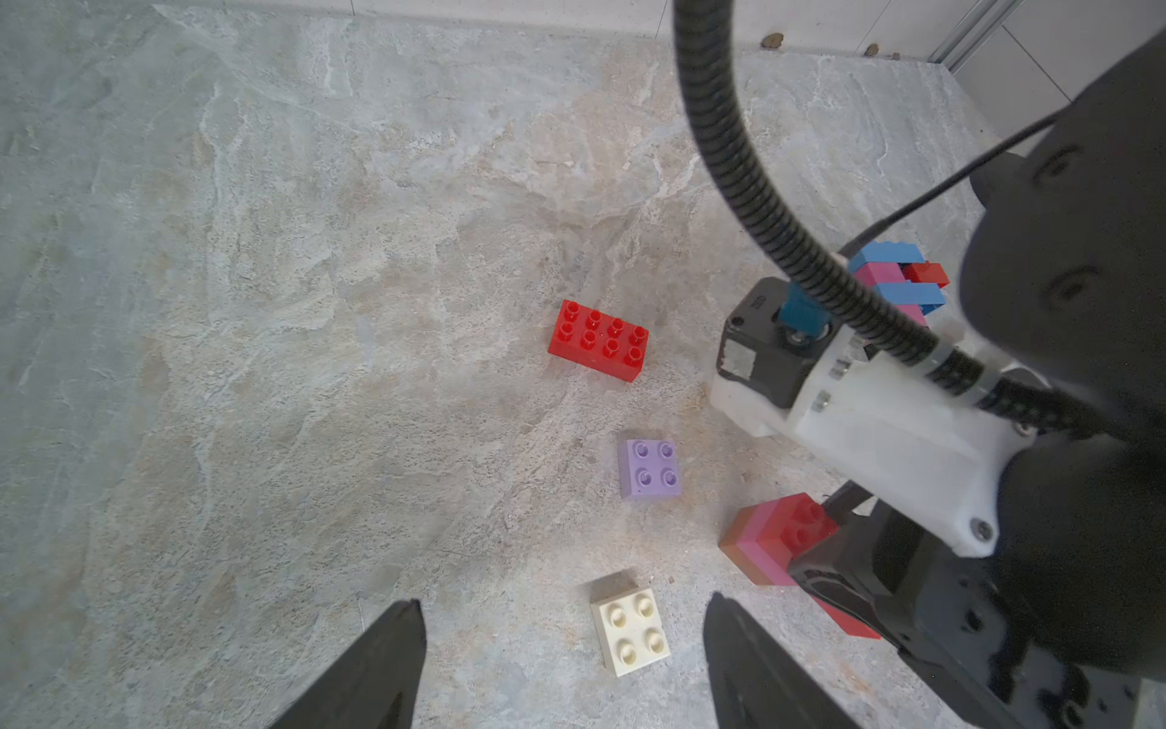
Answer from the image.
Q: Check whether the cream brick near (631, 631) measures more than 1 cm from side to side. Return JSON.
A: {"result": true}
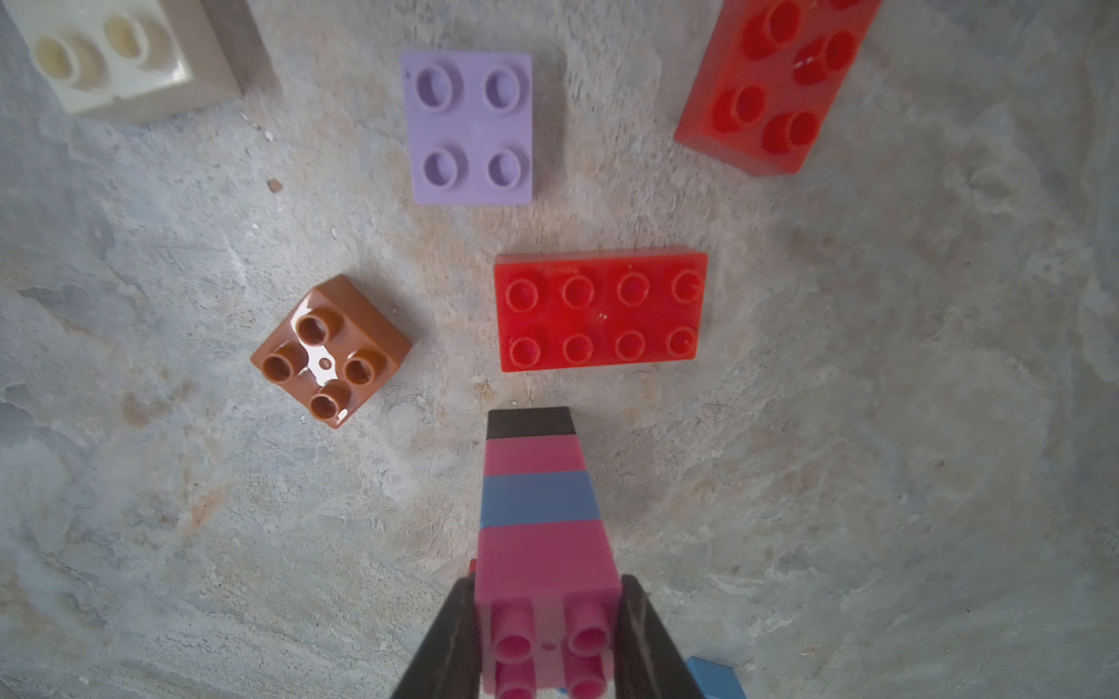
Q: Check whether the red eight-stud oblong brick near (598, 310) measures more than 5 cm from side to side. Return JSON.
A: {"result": false}
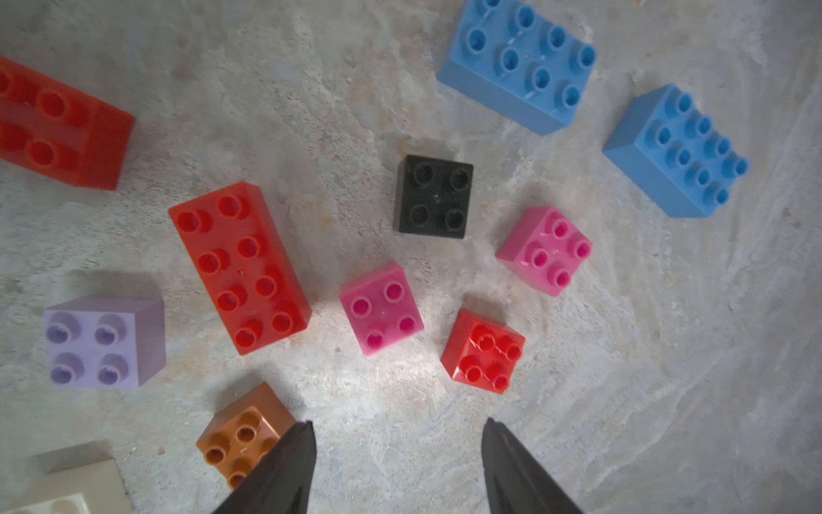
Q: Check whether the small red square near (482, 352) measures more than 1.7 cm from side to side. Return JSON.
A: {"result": true}
